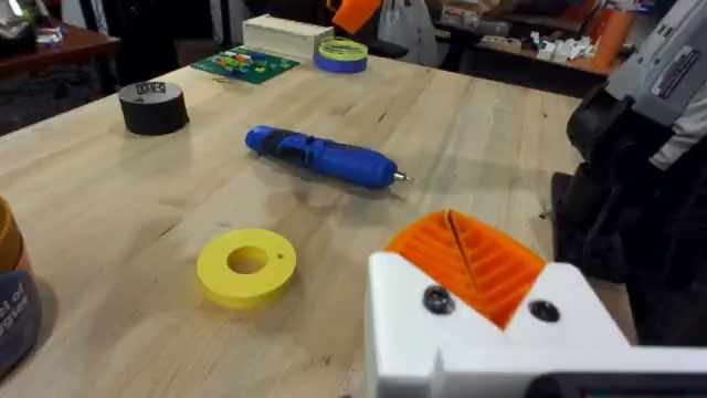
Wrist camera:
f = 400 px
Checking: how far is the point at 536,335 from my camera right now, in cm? 10.1 cm.
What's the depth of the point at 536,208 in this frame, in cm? 50.7 cm.
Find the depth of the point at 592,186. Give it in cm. 42.0 cm.
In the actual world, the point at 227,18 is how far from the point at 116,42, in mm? 1587 mm.
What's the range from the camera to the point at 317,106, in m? 0.702 m.
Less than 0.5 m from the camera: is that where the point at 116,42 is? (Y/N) N.
